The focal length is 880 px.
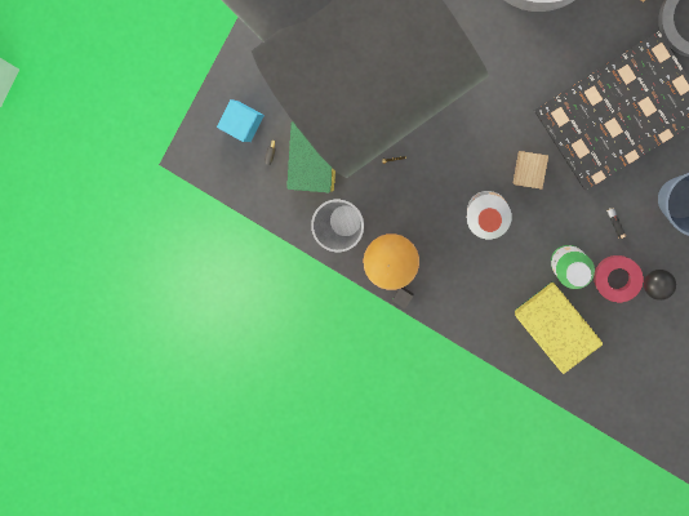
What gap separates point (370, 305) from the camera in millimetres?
2019

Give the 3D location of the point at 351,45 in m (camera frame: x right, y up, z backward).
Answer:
(0.004, 0.121, -0.498)

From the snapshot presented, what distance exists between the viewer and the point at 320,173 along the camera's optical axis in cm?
124.9

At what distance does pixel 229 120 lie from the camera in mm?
1250

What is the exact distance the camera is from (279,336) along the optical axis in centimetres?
206.0

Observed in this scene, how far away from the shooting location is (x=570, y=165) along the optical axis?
121.6cm

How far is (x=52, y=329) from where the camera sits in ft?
7.015

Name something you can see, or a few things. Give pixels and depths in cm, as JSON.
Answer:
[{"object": "sponge", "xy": [558, 328], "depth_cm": 123.1}, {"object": "block", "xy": [240, 121], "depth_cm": 124.8}]

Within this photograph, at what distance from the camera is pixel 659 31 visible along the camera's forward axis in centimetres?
119.5

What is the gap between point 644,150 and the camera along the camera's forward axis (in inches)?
47.22

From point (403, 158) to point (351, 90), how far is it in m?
0.763

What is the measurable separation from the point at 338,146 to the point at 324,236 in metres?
0.723

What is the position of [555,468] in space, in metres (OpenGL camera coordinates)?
(0.481, -0.481, -2.007)
